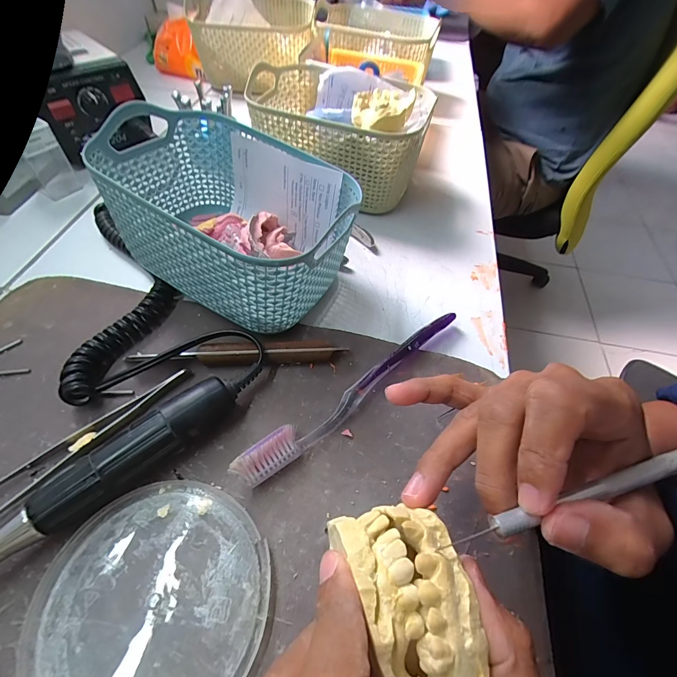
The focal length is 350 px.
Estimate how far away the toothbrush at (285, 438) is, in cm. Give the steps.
Opposite edges: (229, 473), (456, 315)
True span parallel to the image plane ≈ 18.2 cm
Apparent span = √((456 − 229)² + (473 − 315)²) = 277 px
Depth = focal length × true span / apparent span = 350 × 18.2 / 277 = 23.0 cm
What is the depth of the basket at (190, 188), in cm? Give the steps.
Opposite edges: (84, 145), (338, 272)
True span parallel to the image plane ≈ 21.4 cm
Apparent span = √((338 − 84)² + (272 − 145)²) = 284 px
Depth = focal length × true span / apparent span = 350 × 21.4 / 284 = 26.4 cm
